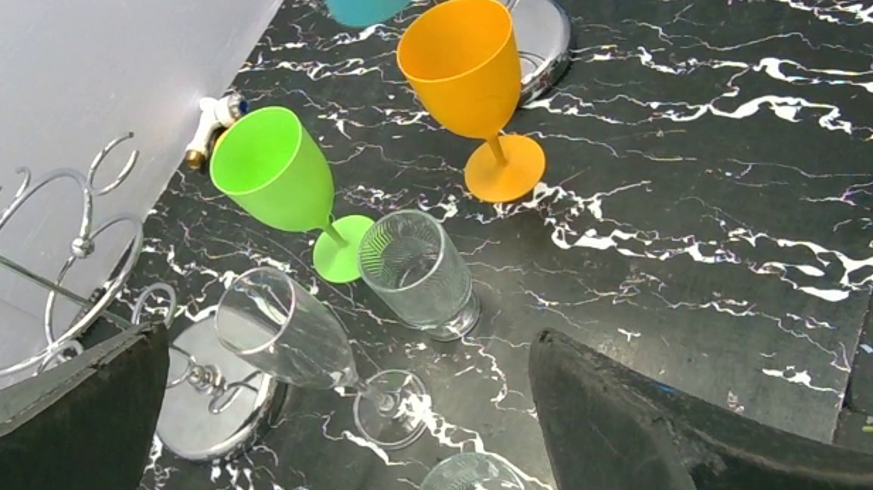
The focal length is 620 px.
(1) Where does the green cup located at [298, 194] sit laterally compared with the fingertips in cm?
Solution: left 4.2 centimeters
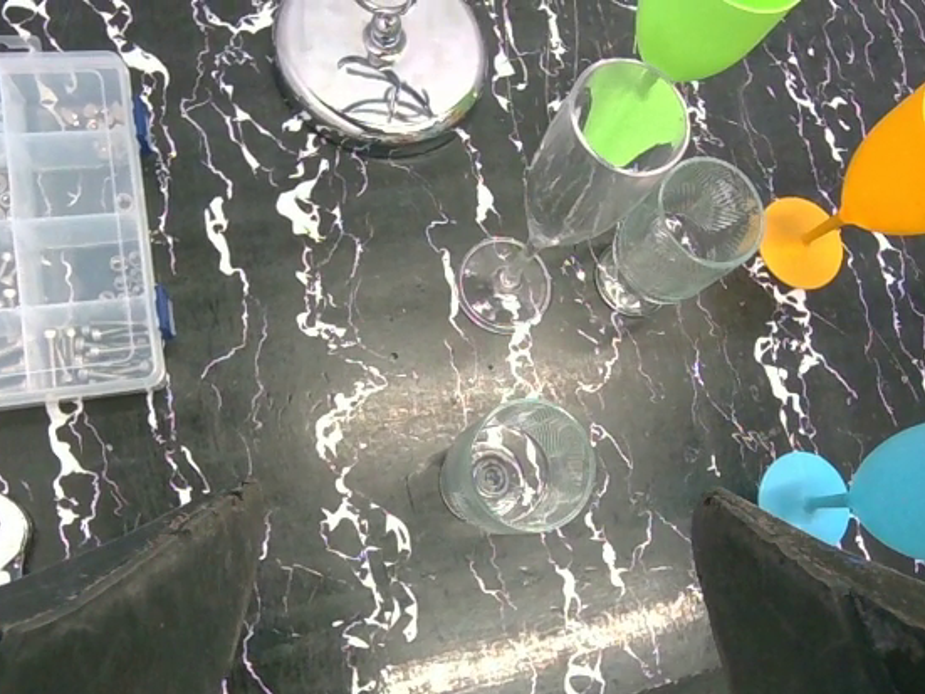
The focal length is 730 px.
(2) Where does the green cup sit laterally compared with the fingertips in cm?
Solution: right 12.2 centimeters
